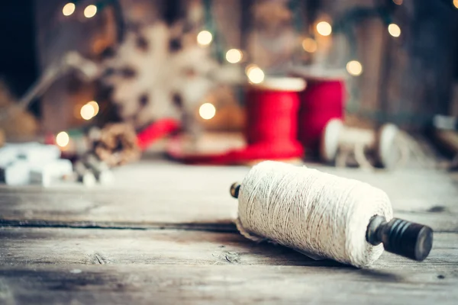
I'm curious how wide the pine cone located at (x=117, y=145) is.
Approx. 44 millimeters.
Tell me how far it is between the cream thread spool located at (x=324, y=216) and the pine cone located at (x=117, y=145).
Approx. 305 millimeters.
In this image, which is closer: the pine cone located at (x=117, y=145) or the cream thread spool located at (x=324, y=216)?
The cream thread spool.
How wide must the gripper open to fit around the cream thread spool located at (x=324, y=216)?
Approx. 59 millimeters.
